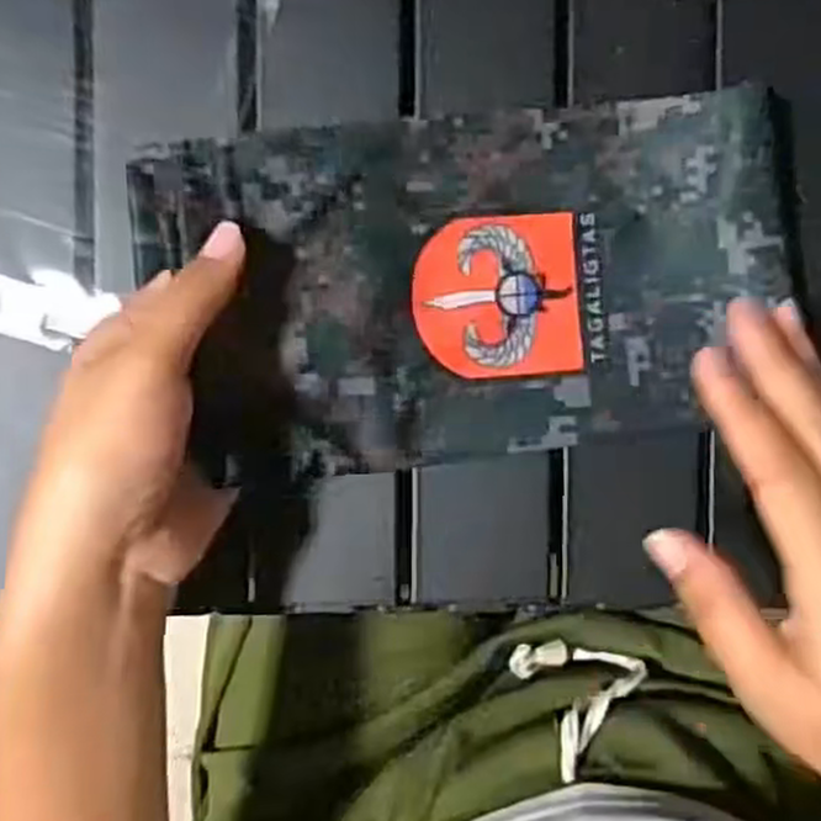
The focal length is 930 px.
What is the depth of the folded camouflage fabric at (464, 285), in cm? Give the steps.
Edges: (136, 281), (796, 217)
Real size ≈ 23.9 cm
Apparent size = √((796 - 136)² + (281 - 217)²) = 663 px
Distance from the camera = focal length × real size / apparent size = 930 × 23.9 / 663 = 33.5 cm
